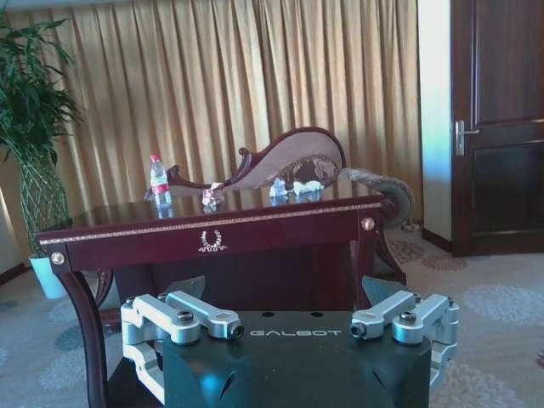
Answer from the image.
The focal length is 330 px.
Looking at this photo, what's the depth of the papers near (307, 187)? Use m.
1.265m
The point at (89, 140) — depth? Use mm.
3114mm
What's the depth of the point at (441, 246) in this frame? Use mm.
2660mm
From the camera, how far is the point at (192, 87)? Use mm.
3060mm
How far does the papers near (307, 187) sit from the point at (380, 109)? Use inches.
89.3in
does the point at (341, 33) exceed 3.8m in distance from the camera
no
